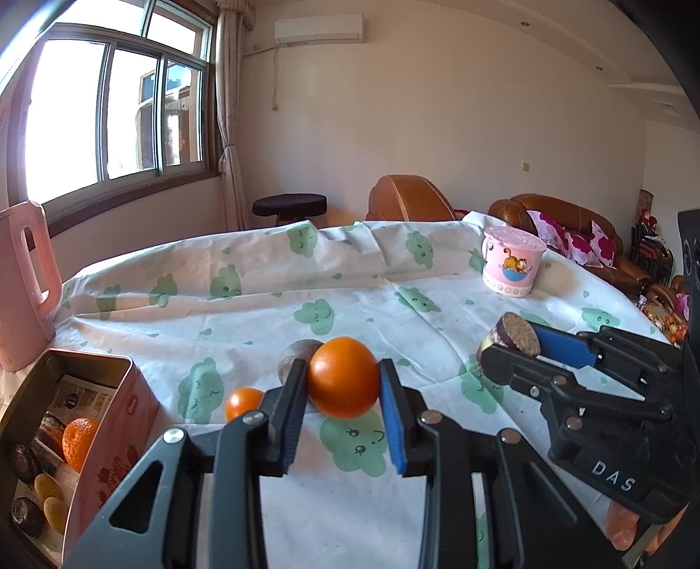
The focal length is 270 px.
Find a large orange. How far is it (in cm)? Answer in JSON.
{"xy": [344, 370], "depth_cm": 10.6}
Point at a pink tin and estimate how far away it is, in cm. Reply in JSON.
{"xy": [511, 251], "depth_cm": 31.0}
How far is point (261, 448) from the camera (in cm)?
6.8
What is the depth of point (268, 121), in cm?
197.8
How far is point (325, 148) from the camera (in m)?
2.11
